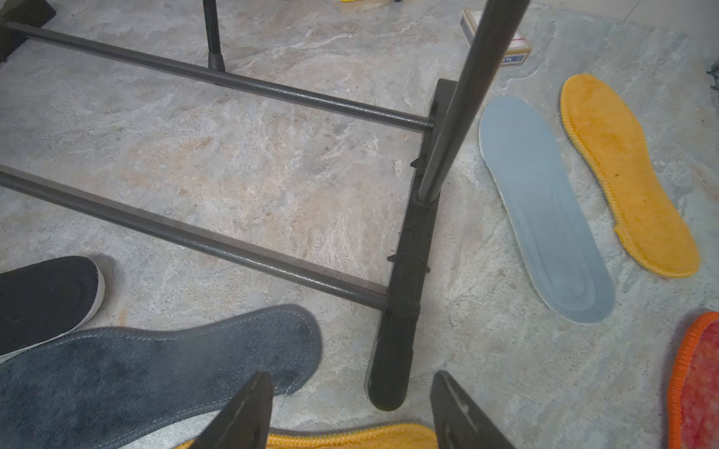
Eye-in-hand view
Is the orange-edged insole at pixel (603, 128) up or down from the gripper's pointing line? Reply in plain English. To aim directly at the orange-edged insole at pixel (603, 128), the end effector must shift, in its own frame, up.
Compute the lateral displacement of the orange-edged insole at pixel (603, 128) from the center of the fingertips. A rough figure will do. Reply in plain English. 29 centimetres to the right.
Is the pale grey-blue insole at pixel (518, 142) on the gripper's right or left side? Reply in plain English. Right!
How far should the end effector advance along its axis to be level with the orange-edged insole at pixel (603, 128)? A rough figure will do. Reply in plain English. The orange-edged insole at pixel (603, 128): 25 centimetres.
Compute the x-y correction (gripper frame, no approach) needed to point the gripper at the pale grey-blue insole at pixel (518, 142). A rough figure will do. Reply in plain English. You'd move 19 centimetres to the right and 5 centimetres up.
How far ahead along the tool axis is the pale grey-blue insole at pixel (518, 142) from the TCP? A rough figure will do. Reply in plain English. 24 centimetres forward.
